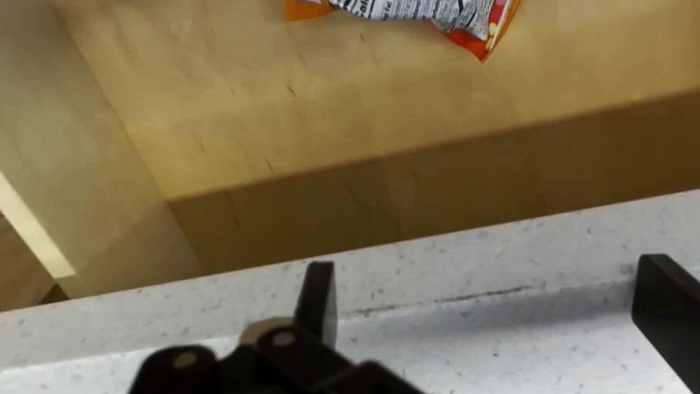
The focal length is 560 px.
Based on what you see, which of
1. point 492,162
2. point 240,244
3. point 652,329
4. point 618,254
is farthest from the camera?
point 240,244

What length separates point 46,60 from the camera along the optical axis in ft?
0.929

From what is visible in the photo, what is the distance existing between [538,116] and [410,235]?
0.104m

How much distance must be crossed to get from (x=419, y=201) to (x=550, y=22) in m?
0.121

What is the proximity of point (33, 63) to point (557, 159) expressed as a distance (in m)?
0.270

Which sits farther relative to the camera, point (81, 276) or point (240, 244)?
point (240, 244)

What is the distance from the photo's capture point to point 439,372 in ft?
0.618

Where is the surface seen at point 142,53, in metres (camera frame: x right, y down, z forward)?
(-0.109, -0.075, 0.304)

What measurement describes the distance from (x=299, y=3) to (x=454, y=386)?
17.3 cm

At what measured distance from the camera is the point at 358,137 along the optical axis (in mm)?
315

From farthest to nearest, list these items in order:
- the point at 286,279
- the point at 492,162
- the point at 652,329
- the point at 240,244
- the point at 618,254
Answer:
1. the point at 240,244
2. the point at 492,162
3. the point at 286,279
4. the point at 618,254
5. the point at 652,329

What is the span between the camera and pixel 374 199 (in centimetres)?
33.5

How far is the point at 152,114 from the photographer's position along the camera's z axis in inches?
12.72

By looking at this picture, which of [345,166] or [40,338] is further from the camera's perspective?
[345,166]

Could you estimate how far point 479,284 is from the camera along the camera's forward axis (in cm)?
17.3

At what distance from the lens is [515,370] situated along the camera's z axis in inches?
7.23

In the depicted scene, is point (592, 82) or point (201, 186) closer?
point (592, 82)

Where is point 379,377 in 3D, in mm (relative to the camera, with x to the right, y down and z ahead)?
(5, 30, 93)

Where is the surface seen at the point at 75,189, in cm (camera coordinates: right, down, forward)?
(-13.5, -0.3, 28.4)

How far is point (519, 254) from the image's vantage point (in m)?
0.179

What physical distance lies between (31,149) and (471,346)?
21.3 centimetres

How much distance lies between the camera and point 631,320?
0.166 metres

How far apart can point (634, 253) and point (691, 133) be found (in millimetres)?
165
